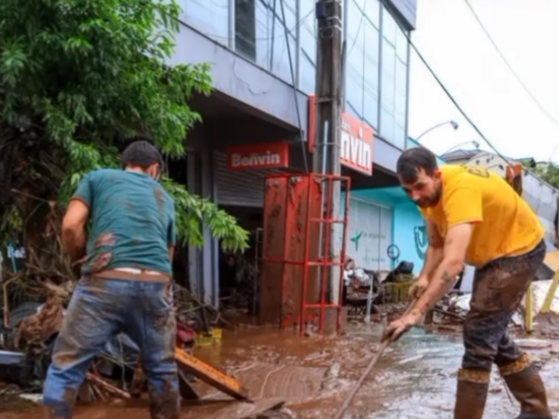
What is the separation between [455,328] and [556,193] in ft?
58.9

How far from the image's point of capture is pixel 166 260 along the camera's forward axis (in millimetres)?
3408

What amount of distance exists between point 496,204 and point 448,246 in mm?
476

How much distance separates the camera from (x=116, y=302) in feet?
10.4

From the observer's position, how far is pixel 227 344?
764 cm

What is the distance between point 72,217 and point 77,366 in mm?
709

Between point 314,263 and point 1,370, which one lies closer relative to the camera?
point 1,370

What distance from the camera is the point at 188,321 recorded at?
727 centimetres

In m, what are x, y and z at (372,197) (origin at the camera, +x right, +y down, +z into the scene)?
(2.60, -0.32, 18.53)

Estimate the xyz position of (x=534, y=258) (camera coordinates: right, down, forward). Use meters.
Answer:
(1.38, 0.27, 3.59)

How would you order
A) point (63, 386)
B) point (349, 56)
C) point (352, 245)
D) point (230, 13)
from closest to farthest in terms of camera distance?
point (63, 386) → point (230, 13) → point (349, 56) → point (352, 245)

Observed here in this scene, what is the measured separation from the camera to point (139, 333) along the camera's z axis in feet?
10.9

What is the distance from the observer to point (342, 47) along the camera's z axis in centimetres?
1079

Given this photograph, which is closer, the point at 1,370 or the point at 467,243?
the point at 467,243

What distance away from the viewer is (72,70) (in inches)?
200

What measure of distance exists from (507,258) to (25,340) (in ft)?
10.6

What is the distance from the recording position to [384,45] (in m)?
14.5

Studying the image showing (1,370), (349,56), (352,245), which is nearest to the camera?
(1,370)

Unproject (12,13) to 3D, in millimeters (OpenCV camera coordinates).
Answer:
(-1953, -1438, 4843)

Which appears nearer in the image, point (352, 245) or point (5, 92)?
point (5, 92)

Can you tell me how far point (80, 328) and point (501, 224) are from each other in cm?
223

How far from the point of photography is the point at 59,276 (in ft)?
17.1

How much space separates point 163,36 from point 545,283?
27.3 feet
